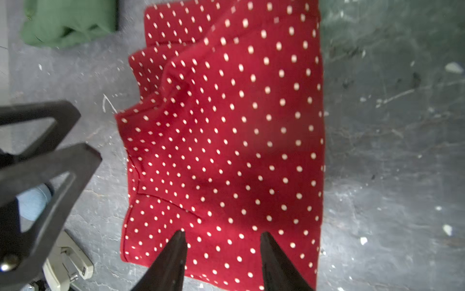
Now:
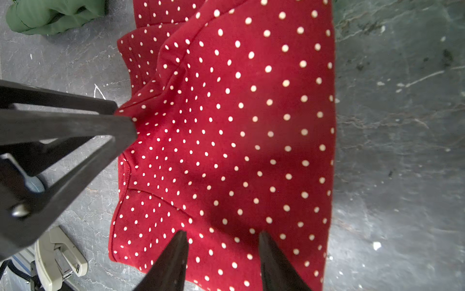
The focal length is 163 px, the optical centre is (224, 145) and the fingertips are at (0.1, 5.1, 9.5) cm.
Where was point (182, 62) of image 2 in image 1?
[187, 78]
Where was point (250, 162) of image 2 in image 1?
[251, 168]
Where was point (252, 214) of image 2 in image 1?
[254, 213]
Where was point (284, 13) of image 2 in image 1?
[280, 45]
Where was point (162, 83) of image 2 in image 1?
[164, 95]
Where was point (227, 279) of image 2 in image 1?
[232, 271]
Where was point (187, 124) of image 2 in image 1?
[193, 134]
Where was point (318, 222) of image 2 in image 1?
[311, 219]
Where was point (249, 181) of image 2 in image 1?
[251, 184]
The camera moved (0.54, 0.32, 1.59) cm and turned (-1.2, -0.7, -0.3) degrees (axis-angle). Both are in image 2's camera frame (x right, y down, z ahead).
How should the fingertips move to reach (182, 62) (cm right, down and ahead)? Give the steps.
Match in image 1: (187, 78)
Lens distortion: small, but non-square pixels can throw off triangulation
Depth ≈ 12.6 cm
Right of the camera ≈ -3.2 cm
Down from the camera ≈ -6.0 cm
Offset = (right, down, depth) - fingertips = (-3.2, -6.0, 12.6) - (0.1, 5.1, 9.5) = (-3.3, -11.1, 3.1) cm
Would the fingertips close on that exact spot? no
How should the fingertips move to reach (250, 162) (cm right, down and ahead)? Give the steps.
Match in image 1: (251, 168)
Lens distortion: small
Without the rotation = (251, 168) rotated by (1.2, 0.7, 0.3) degrees = (253, 165)
Shift in x = 253 - 250 = 3 px, too small to triangulate
Depth ≈ 10.9 cm
Right of the camera = (x - centre x) × depth / focal length = (250 - 224) × 10.9 / 163 = 1.7 cm
Down from the camera = (y - centre y) × depth / focal length = (162 - 145) × 10.9 / 163 = 1.1 cm
Offset = (right, down, depth) - fingertips = (1.7, 1.1, 10.9) - (0.1, 5.1, 9.5) = (1.6, -4.0, 1.4) cm
Would the fingertips close on that exact spot? no
